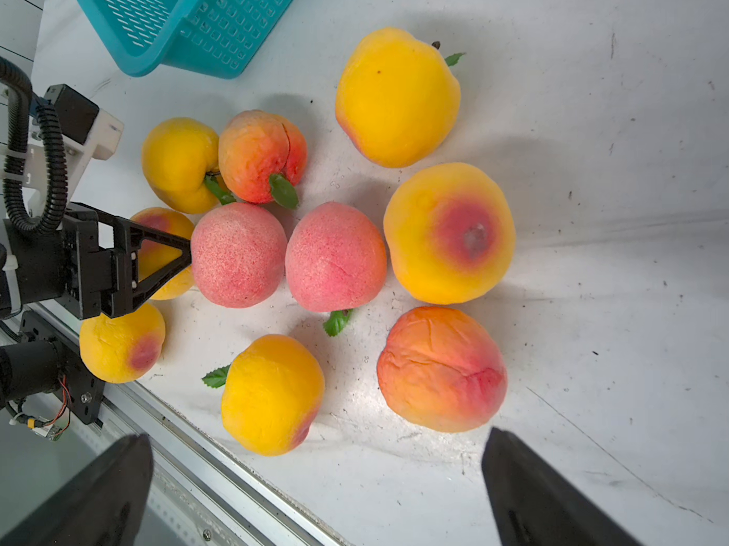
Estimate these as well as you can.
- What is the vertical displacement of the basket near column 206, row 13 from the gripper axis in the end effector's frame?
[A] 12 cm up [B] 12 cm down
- [A]
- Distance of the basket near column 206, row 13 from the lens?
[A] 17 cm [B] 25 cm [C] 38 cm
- [B]
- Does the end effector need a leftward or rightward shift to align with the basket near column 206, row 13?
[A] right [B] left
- [B]
